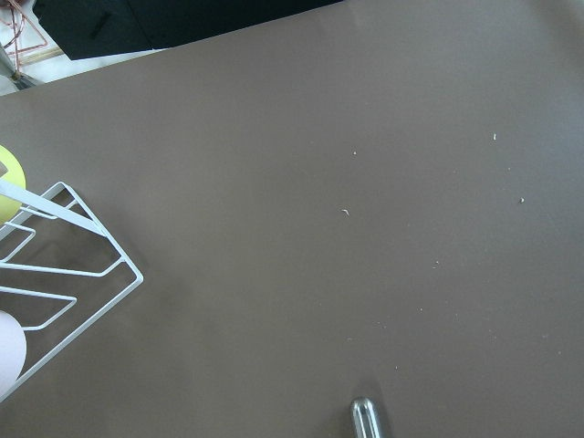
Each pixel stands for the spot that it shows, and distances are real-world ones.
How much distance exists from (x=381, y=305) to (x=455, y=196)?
0.134m

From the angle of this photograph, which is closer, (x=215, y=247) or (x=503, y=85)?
(x=215, y=247)

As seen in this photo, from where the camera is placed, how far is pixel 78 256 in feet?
1.381

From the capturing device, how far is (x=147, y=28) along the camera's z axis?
0.501 metres

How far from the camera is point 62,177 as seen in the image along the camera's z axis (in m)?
0.441

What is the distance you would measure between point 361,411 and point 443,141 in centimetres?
27.8

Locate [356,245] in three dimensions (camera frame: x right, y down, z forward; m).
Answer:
(0.063, 0.024, 0.421)

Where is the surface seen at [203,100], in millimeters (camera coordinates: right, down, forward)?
(-96, -130, 458)

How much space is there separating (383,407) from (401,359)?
4.6 cm

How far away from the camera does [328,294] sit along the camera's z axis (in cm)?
41.1

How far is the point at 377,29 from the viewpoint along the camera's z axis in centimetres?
47.5

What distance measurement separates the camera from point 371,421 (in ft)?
1.219

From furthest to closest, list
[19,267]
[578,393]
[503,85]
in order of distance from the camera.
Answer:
[503,85] → [578,393] → [19,267]

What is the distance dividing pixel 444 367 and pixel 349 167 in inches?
8.41

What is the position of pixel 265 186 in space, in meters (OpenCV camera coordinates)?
(-0.027, -0.036, 0.436)

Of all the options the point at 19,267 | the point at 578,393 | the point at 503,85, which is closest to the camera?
the point at 19,267

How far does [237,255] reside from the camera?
420 millimetres

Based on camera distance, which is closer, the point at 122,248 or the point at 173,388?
the point at 173,388

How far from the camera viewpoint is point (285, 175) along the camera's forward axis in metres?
0.438

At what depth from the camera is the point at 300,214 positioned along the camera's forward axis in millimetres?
429

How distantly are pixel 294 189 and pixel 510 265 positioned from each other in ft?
0.740

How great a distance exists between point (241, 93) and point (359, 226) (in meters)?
0.192
